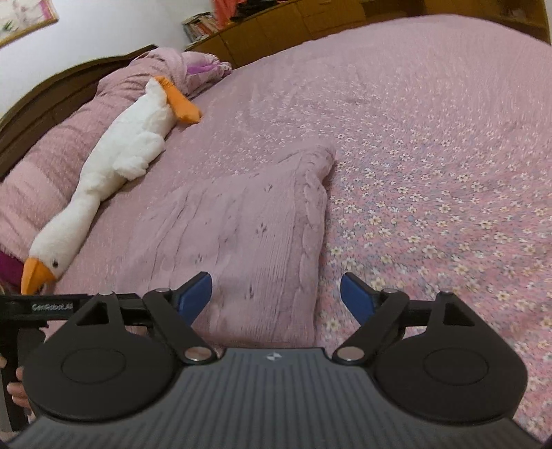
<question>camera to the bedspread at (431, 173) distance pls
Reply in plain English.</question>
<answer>Roughly 243mm.</answer>
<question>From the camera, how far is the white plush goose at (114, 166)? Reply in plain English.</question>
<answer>The depth is 631mm.</answer>
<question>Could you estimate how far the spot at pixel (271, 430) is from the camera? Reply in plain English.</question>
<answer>Approximately 34mm.</answer>
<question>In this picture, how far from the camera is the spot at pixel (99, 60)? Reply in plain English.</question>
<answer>It's about 1159mm away.</answer>
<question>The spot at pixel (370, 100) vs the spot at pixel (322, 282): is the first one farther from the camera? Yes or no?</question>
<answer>Yes</answer>
